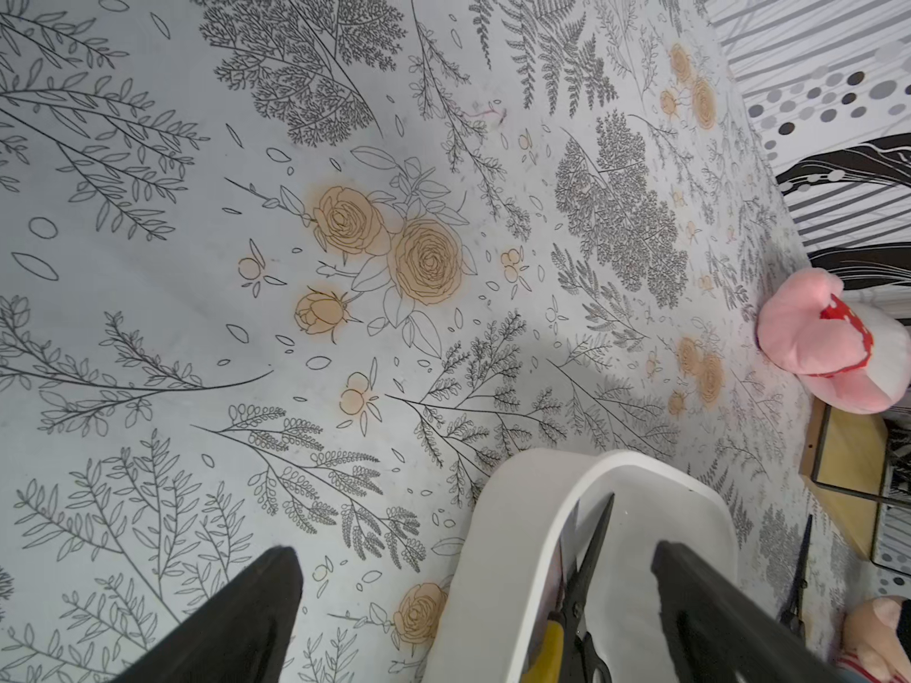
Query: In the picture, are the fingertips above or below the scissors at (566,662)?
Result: above
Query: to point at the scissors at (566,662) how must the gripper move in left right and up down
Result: 5.0 cm right, 13.7 cm down
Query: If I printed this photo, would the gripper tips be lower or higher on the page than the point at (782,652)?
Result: higher
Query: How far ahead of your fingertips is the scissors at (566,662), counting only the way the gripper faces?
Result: 4.4 cm
